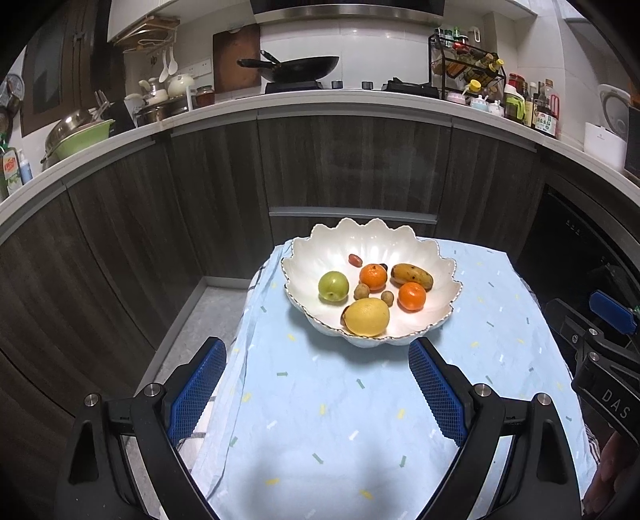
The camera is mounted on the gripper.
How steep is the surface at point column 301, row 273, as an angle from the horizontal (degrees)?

54°

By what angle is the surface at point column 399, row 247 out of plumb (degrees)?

38°

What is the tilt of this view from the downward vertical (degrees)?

53°

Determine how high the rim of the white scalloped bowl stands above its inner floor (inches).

2.4 in

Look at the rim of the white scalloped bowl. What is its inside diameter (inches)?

10.6 in

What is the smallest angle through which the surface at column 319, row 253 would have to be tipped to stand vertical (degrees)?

38°

